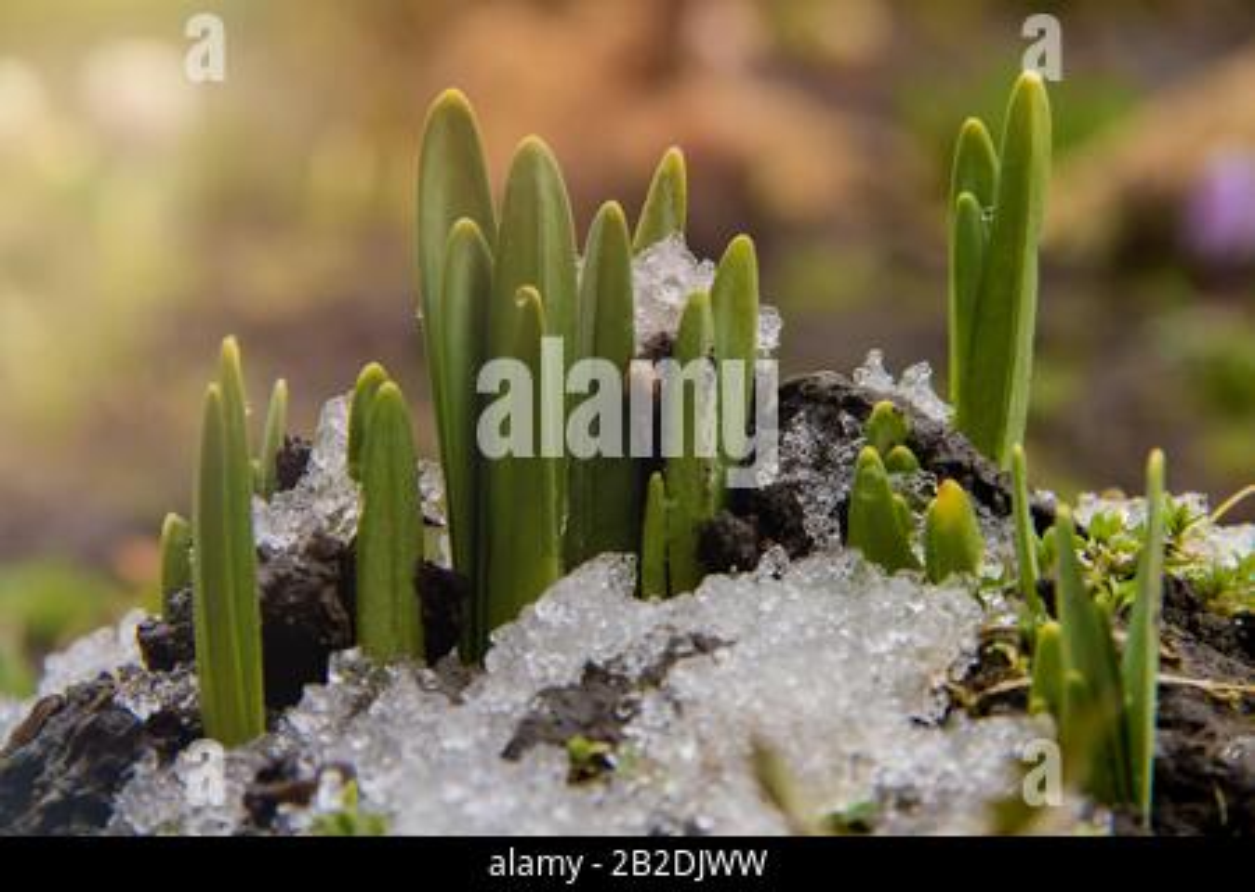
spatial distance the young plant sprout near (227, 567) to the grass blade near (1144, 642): 13.9 cm
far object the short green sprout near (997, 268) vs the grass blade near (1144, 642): the short green sprout
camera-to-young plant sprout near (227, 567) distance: 46.9 cm
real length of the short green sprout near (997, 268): 6.6 cm
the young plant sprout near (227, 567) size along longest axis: 6.2 cm
